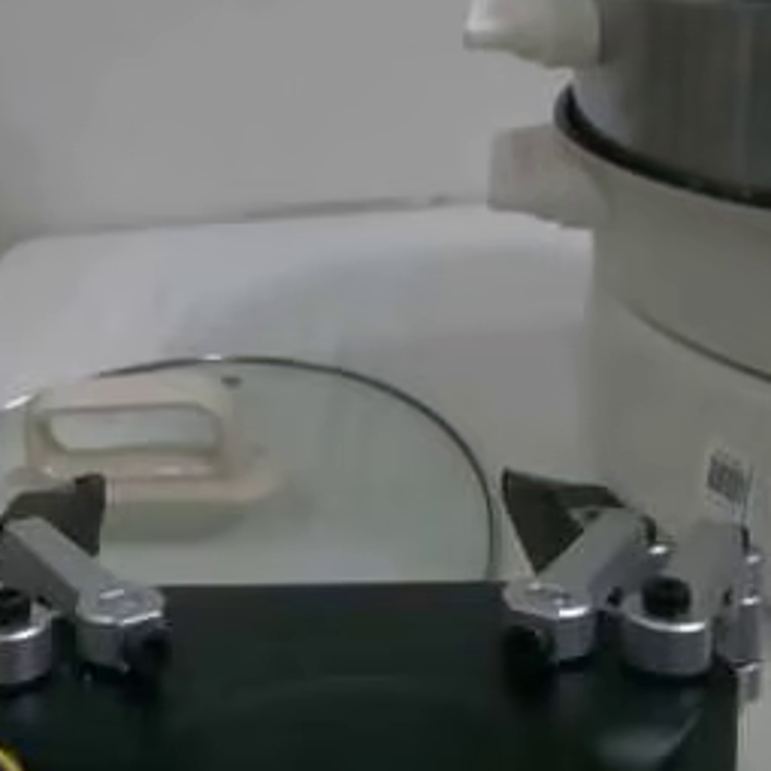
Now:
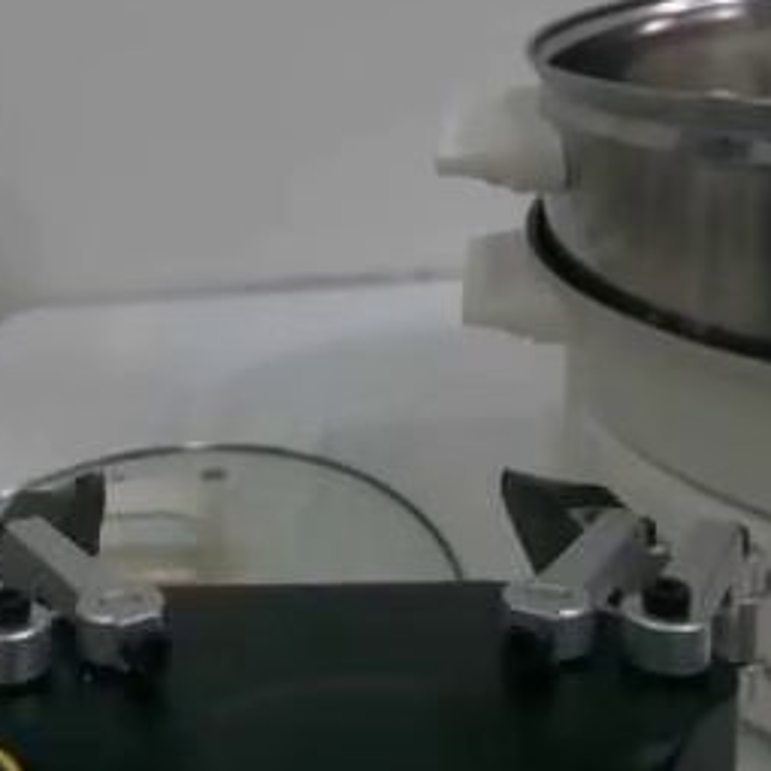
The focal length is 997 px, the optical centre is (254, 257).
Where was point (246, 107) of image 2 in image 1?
[260, 27]
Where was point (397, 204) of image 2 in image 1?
[413, 127]
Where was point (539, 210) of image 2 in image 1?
[569, 99]
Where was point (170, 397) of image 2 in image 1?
[182, 316]
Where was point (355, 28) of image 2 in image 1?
out of view
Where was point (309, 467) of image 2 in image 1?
[325, 377]
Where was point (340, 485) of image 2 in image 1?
[356, 394]
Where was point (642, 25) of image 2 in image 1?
out of view
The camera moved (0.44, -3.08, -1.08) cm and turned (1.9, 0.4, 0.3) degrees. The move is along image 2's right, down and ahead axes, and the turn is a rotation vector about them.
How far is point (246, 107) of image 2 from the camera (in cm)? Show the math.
In image 1: (260, 27)
Lens distortion: small
Corrected for the turn = (260, 27) rotated by (-1.9, -0.4, -0.3) degrees = (252, 62)
Disparity in y = 62 - 107 = -45 px
Pixels from centre = 62 - 257 = -195 px
Depth = (focal length * move down - pixels from centre * move ahead) / disparity = (997 * (-3.08) - (-195) * (-1.08)) / (-45) = (-3070.76 - 210.6) / (-45) = -3281.36 / (-45) = 72.9 cm
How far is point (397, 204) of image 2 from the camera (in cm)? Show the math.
In image 1: (413, 127)
Lens distortion: small
Corrected for the turn = (413, 127) rotated by (-1.9, -0.4, -0.3) degrees = (405, 160)
Disparity in y = 160 - 204 = -44 px
Pixels from centre = 160 - 257 = -97 px
Depth = (focal length * move down - pixels from centre * move ahead) / disparity = (997 * (-3.08) - (-97) * (-1.08)) / (-44) = (-3070.76 - 104.76) / (-44) = -3175.52 / (-44) = 72.2 cm
